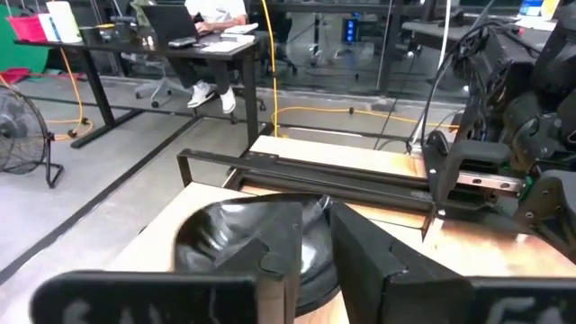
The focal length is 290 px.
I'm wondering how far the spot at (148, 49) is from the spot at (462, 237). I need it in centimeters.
Looks like 186.5 centimeters.
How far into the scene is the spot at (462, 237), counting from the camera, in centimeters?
40.1 centimeters from the camera.
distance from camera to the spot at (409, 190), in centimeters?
Around 46.7 centimeters.
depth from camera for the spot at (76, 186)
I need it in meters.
It's 1.805 meters away.
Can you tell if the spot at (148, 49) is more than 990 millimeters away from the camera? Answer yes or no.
yes
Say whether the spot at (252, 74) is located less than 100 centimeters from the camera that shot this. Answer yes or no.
no
